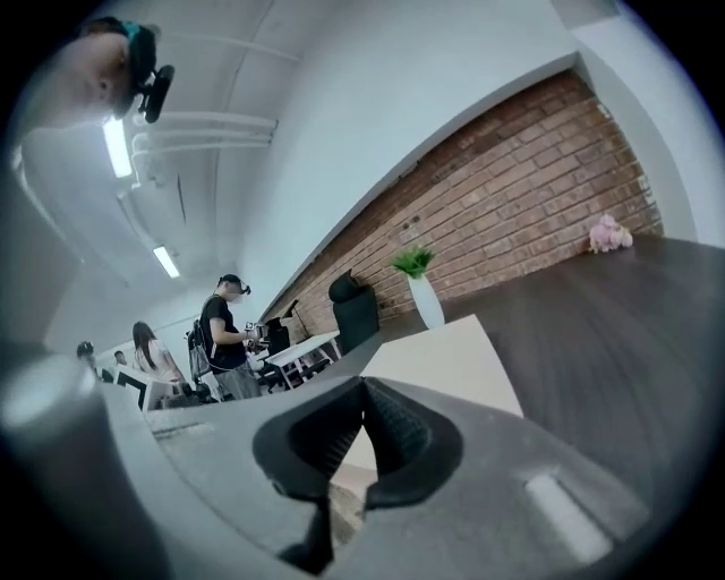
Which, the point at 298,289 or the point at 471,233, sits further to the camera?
the point at 298,289

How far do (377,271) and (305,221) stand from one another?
0.722m

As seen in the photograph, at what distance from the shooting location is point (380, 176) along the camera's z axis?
746 millimetres

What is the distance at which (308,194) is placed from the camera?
1150mm

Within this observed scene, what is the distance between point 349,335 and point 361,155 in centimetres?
114.9

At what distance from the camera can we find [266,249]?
201.7 centimetres

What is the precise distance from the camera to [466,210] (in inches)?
25.72

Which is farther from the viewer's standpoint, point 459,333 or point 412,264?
point 412,264

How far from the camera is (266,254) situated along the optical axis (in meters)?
2.048

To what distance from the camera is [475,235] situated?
2.167ft

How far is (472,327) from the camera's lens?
31.5 cm

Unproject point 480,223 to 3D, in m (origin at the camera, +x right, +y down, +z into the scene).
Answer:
(0.516, -0.294, 0.630)

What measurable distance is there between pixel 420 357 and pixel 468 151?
856 millimetres

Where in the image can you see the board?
(449, 358)

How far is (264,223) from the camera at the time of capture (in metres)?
1.869

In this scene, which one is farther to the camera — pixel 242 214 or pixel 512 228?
pixel 242 214

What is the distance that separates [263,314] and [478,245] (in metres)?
3.644

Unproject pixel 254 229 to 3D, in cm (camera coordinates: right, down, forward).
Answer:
(-160.0, -91.1, 219.4)
